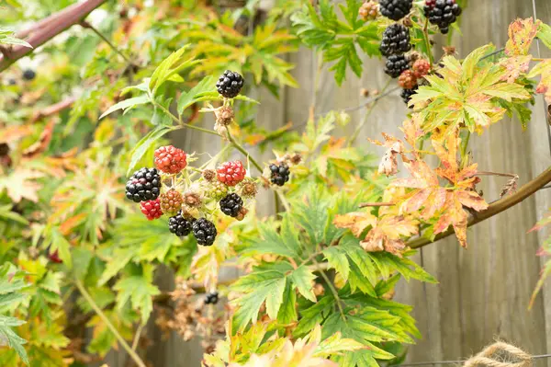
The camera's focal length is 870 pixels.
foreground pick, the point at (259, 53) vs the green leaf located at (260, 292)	the green leaf located at (260, 292)
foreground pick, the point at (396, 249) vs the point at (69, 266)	the point at (396, 249)
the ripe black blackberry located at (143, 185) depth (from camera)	48.3 cm
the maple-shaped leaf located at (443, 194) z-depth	47.8 cm
